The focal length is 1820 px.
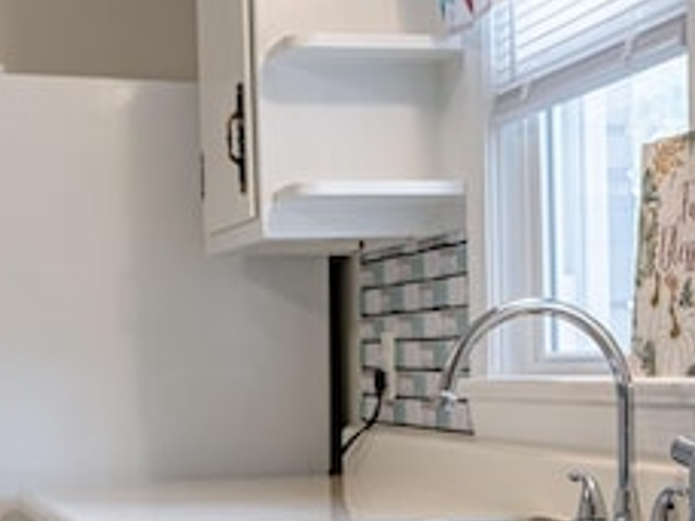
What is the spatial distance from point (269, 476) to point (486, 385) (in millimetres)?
804

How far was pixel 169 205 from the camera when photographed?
3.30 meters

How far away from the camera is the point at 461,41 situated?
2.76m

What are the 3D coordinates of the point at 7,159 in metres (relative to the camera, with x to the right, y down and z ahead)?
(-0.58, -0.17, 3.20)

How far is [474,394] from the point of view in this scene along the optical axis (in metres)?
2.68

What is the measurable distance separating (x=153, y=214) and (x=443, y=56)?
0.72 metres

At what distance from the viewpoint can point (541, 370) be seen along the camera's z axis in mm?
2669

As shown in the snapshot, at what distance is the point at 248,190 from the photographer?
2.86 meters

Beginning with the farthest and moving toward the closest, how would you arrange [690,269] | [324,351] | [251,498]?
[324,351] > [251,498] > [690,269]

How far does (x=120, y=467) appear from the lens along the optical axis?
10.6 feet

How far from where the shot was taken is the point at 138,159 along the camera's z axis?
3.30m

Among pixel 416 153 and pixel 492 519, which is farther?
pixel 416 153

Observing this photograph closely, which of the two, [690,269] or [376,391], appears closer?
[690,269]

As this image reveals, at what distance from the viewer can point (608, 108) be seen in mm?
2482

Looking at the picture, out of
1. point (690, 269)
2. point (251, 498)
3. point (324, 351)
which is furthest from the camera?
point (324, 351)

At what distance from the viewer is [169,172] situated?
3312 millimetres

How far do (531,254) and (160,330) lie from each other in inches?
35.1

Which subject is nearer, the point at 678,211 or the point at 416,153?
the point at 678,211

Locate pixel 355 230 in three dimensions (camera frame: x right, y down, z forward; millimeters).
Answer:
(13, -47, 2890)

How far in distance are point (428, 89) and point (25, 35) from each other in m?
1.41

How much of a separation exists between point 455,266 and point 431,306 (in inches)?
5.5

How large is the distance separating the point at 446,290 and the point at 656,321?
0.86m

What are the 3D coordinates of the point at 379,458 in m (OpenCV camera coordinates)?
(0.05, 0.34, 3.10)
